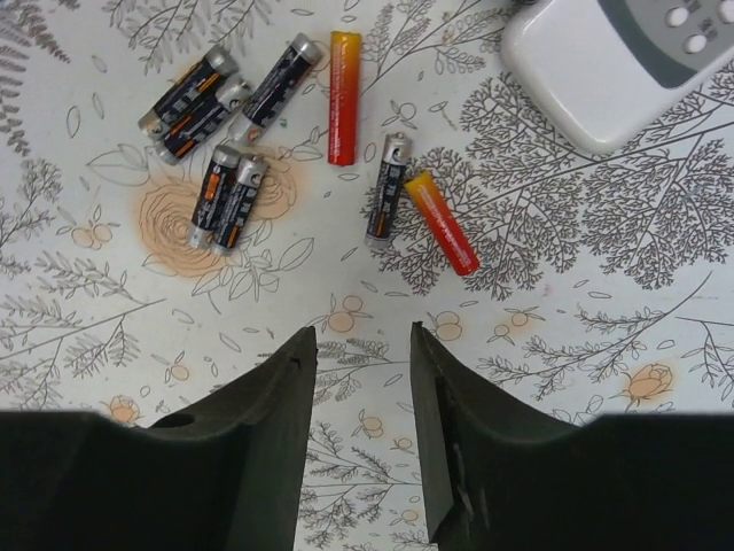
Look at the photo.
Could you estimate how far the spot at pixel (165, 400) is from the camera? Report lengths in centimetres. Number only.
23.3
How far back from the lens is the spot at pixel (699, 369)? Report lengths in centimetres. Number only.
19.3
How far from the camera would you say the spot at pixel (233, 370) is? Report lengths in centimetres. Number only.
21.9
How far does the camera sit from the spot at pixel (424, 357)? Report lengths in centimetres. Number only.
11.6
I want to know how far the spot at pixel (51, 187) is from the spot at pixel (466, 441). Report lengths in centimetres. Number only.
20.1
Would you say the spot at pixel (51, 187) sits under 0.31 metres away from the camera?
yes
